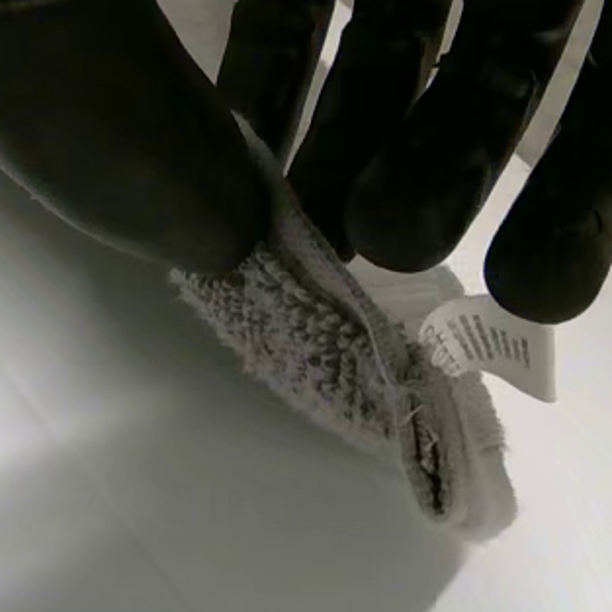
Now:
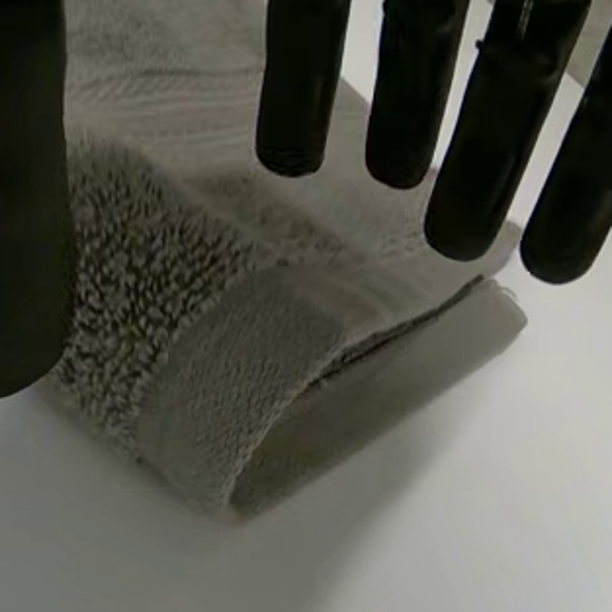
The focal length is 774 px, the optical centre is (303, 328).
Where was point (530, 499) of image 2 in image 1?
out of view
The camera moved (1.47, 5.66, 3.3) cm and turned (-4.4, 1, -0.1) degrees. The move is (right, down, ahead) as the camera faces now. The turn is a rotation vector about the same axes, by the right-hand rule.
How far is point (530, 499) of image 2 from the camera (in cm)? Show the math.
Same point in image 1: out of view, so can't triangulate
Estimated depth ≈ 21.5 cm
